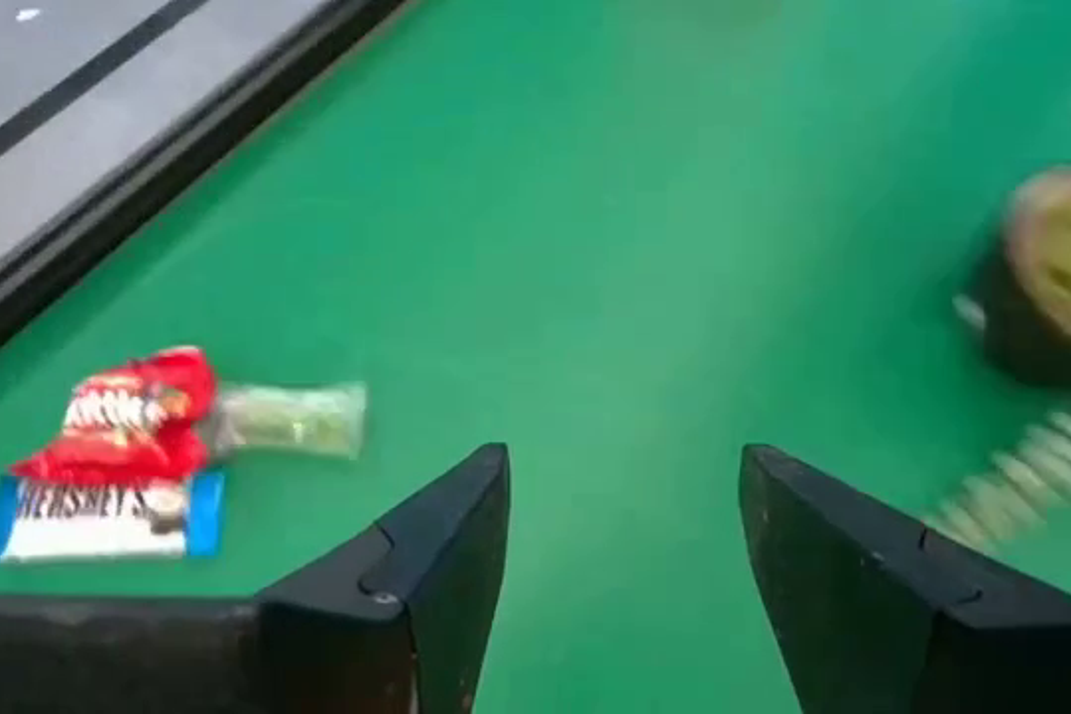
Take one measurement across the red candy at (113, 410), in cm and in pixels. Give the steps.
Actual size ≈ 4.6 cm
Opposite edges: (113, 369), (113, 484)
Size in pixels = 484 − 369 = 115 px
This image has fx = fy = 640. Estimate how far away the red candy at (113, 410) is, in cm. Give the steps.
Distance = focal length × actual size / size in pixels = 640 × 4.6 / 115 = 25.6 cm
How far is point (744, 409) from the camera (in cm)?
28.8
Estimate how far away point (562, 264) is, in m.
0.316
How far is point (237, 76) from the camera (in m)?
0.340
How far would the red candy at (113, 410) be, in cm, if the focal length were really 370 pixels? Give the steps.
Distance = focal length × actual size / size in pixels = 370 × 4.6 / 115 = 14.8 cm
